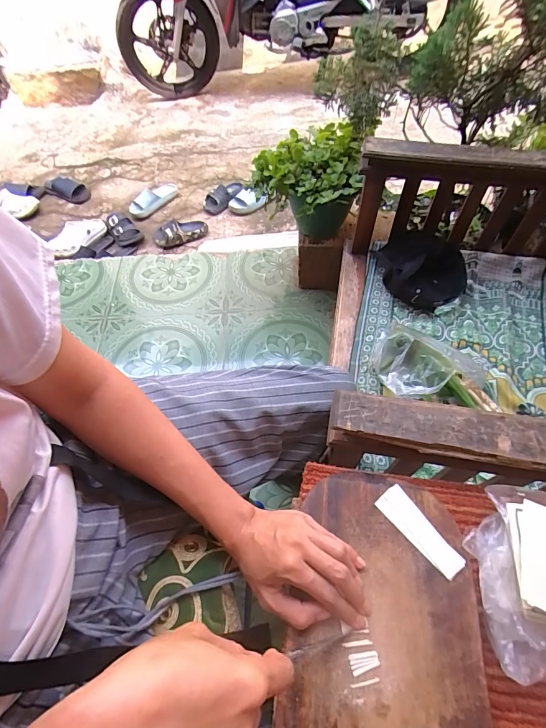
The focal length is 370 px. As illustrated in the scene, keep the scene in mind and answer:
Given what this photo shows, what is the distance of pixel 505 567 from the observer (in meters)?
0.385

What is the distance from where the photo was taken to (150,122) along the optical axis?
2.237m

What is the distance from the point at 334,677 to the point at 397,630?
0.237 feet

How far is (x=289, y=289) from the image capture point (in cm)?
130.5

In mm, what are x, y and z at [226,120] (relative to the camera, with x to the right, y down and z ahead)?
(-278, -1460, 2213)

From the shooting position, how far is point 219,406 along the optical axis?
0.455 m

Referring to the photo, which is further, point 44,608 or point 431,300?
point 431,300

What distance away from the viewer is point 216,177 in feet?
6.333

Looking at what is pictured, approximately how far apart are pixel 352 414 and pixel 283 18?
258.0cm

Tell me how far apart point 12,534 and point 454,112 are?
113.3 cm

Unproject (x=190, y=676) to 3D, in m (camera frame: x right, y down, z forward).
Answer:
(-0.045, 0.172, 0.203)

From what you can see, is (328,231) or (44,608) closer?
(44,608)

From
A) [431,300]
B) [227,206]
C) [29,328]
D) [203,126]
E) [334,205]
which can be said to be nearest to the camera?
[29,328]

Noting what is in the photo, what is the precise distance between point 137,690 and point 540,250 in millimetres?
1132

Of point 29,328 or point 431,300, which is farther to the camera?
point 431,300

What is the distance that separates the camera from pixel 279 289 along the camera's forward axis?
4.305ft

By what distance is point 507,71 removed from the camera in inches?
28.85

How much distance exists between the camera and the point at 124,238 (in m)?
1.585

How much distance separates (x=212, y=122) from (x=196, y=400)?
2372 millimetres

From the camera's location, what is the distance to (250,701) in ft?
0.672

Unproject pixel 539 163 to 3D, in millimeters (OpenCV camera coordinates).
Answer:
(517, -389, 716)

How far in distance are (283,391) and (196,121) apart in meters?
2.488

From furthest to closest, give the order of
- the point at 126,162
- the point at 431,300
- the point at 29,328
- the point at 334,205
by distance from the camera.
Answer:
the point at 126,162 → the point at 334,205 → the point at 431,300 → the point at 29,328
